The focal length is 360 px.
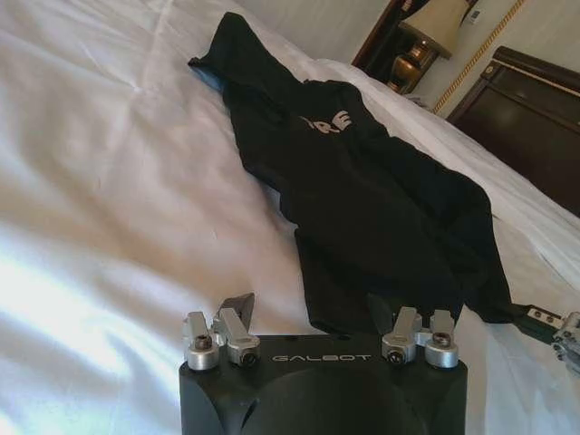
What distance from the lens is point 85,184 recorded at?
20.2 cm

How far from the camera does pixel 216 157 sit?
30.3 centimetres

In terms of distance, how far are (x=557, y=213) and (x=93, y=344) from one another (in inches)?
41.75

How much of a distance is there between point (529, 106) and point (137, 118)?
223.8 cm

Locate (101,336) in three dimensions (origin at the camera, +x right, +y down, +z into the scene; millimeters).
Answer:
(-84, 51, 158)

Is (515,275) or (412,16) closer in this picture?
(515,275)

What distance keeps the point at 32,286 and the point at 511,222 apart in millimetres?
896

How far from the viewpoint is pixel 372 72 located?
3699mm

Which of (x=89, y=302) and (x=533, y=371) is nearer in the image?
(x=89, y=302)

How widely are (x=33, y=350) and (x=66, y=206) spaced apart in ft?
0.237

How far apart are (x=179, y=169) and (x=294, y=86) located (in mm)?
468

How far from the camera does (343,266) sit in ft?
0.883

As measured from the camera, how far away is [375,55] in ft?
11.909

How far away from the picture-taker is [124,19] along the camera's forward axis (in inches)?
17.42

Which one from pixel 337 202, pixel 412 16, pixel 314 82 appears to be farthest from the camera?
pixel 412 16

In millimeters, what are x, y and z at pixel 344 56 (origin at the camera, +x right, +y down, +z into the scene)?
(553, -1723, 3693)

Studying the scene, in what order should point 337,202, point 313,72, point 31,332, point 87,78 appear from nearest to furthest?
1. point 31,332
2. point 87,78
3. point 337,202
4. point 313,72

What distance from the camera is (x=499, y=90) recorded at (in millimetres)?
2102

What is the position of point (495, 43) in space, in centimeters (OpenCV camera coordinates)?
(130.8, -115.4, 227.5)

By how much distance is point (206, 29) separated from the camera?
68.6 centimetres

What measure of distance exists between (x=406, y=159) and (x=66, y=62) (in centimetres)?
36.8

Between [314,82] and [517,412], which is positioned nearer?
[517,412]

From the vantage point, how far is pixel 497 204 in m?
0.851
